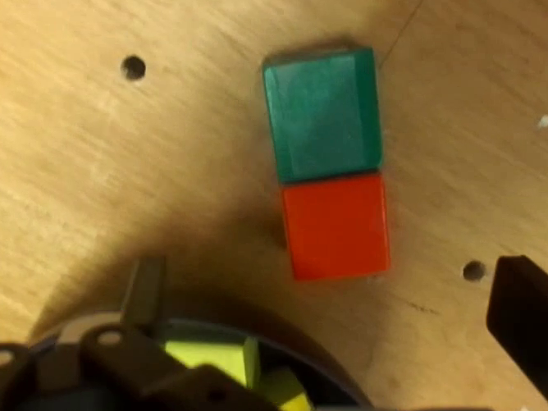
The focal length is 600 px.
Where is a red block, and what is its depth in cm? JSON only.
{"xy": [337, 226], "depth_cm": 21.6}
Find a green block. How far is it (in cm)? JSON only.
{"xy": [325, 115], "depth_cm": 20.3}
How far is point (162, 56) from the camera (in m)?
0.227
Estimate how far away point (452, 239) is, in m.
0.245
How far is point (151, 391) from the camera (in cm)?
9.3
